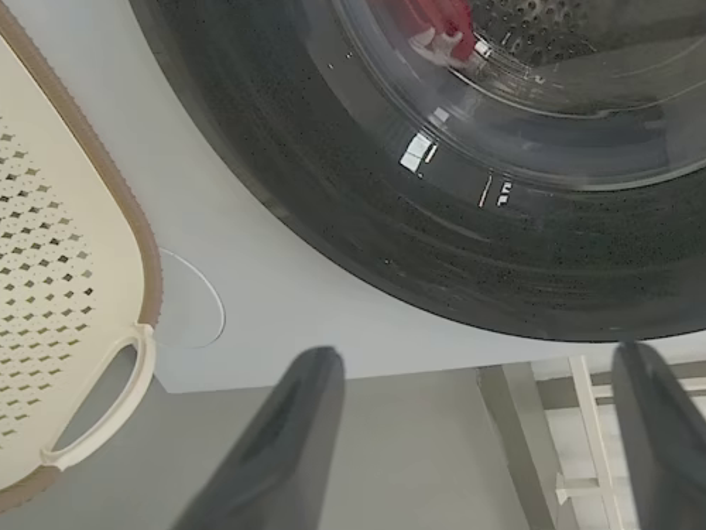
- Verify: pixel <223, 178> has smaller depth from the camera than pixel <366, 96>. True or false?
= false
- Along the viewing direction, how far away is pixel <549, 40> in cm? Digits only.
= 42.5
- Could you tell me how far apart pixel <366, 96> and pixel <549, 40> really are in cm? Digits only.
= 12.6
- what is distance of pixel <586, 159> to the camera
Give it in cm. Digits only.
= 40.3
